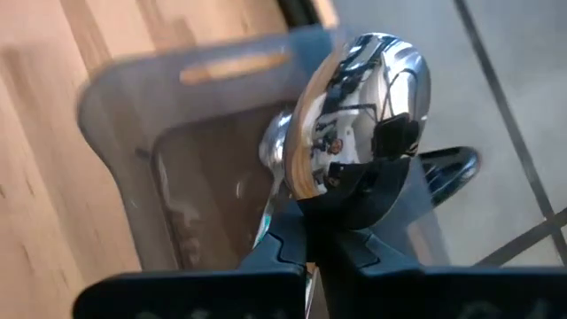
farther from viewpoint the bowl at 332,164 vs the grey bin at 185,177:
The grey bin.
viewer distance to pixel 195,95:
20cm.
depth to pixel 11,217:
16cm.
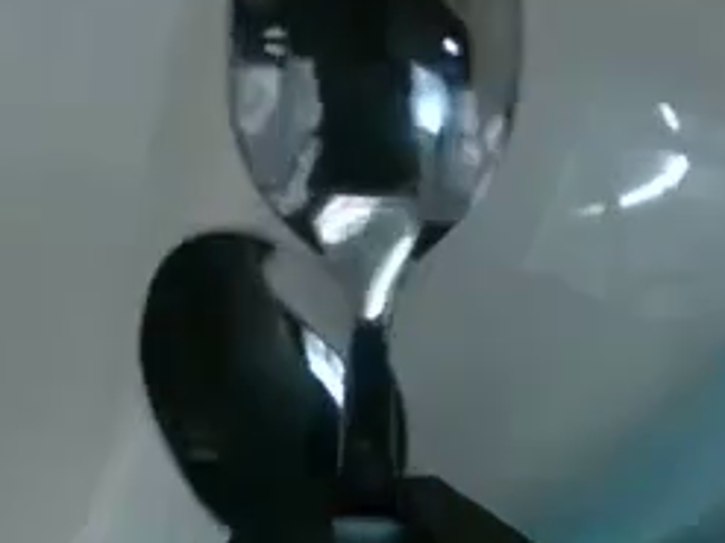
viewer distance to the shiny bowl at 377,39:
10cm.
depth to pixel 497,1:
11cm.
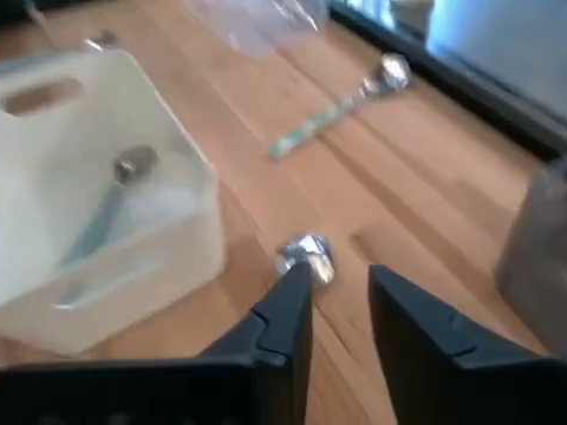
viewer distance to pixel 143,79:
29cm.
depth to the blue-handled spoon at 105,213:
30cm.
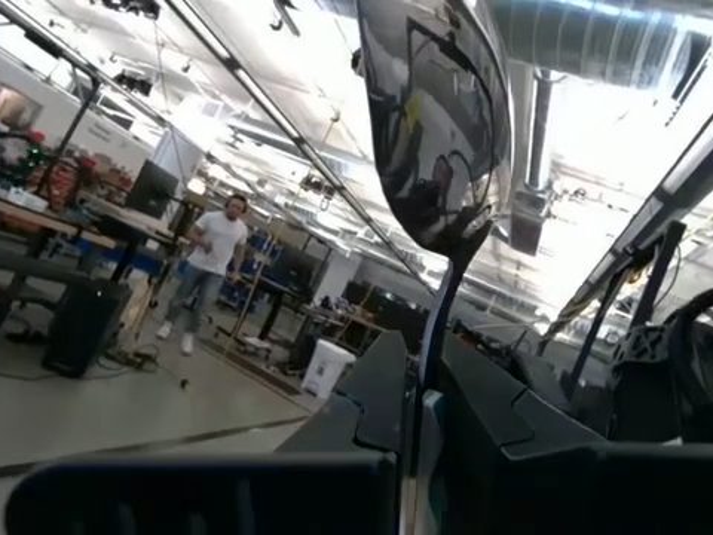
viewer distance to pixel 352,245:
568cm.
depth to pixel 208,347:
542cm.
